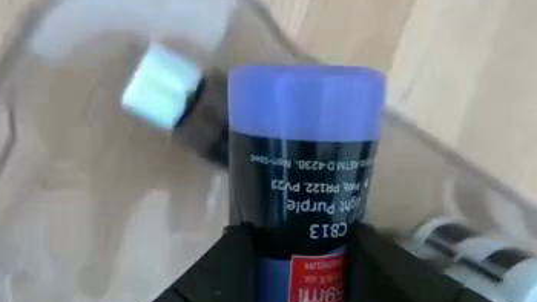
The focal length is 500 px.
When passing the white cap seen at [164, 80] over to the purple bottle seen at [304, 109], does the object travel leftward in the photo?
no
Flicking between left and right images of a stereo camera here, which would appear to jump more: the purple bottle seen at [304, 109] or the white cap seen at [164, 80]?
the purple bottle
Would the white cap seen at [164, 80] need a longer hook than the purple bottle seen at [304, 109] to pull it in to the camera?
yes
